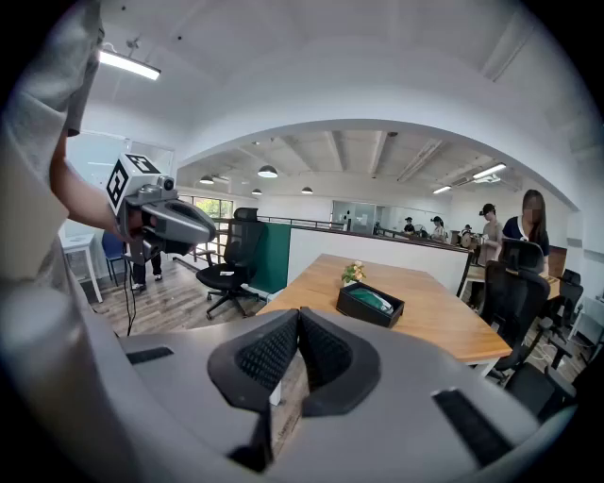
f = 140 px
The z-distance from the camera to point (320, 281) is 0.77 meters.
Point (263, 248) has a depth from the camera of 1.67 meters.
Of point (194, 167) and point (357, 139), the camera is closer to point (357, 139).
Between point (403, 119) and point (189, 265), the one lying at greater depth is point (189, 265).
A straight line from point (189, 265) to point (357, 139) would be 5.39 meters long.
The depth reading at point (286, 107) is 1.43 meters.
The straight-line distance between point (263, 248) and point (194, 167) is 5.86 meters.
